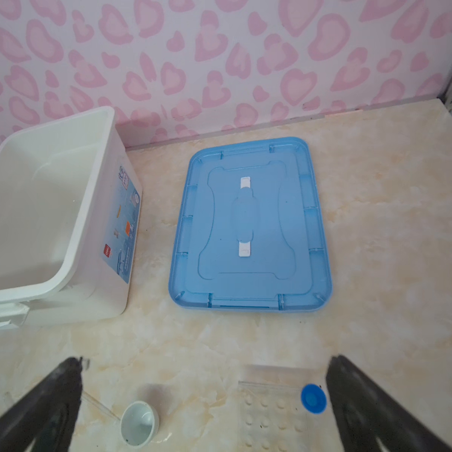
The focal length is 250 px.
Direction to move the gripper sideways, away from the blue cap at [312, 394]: left.
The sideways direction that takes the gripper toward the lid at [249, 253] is right.
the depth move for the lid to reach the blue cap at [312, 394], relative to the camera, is closer
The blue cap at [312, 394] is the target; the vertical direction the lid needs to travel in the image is down.
